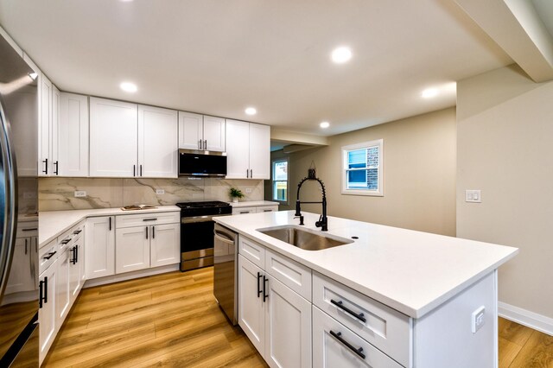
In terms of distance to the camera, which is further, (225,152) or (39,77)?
(225,152)

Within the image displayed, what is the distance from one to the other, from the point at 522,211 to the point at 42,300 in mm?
3755

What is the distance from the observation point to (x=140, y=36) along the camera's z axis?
1756mm

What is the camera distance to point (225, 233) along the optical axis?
2.14 metres

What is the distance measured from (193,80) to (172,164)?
146 centimetres

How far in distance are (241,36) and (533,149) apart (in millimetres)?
2639

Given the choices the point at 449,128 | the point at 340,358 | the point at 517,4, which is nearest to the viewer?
the point at 340,358

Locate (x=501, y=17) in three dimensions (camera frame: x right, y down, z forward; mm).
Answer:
(1258, -929, 1313)

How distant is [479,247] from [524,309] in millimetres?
1531

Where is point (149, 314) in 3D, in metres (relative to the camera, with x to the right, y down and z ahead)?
(-1.24, 1.27, 2.29)

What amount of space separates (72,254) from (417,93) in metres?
4.03

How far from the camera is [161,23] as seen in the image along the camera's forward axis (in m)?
1.62

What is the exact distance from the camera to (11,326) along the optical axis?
0.74m

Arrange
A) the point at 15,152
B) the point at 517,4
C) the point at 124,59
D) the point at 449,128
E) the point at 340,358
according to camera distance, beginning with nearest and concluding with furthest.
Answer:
the point at 15,152 < the point at 340,358 < the point at 517,4 < the point at 124,59 < the point at 449,128

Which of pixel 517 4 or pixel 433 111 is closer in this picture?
pixel 517 4

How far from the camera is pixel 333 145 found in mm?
5328

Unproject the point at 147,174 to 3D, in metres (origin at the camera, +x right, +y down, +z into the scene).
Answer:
(-1.84, -0.14, 3.34)

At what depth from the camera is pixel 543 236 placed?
202 centimetres

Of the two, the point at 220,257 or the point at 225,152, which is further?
the point at 225,152

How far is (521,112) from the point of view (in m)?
2.10

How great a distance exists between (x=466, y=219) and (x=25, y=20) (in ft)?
13.1

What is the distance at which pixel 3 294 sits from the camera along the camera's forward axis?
2.23 ft

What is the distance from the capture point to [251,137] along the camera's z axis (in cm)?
428
